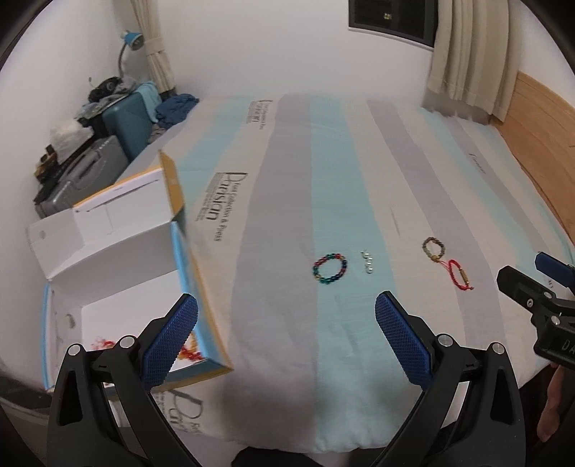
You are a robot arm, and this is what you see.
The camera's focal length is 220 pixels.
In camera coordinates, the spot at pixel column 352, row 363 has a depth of 11.4 inches.
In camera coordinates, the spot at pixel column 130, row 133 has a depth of 29.4 inches.
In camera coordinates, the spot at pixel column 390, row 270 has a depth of 15.3 inches.
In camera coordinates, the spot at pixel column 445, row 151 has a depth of 27.6 inches.
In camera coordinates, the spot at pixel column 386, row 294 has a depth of 3.9 inches.
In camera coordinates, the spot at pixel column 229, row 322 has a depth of 13.3 inches.
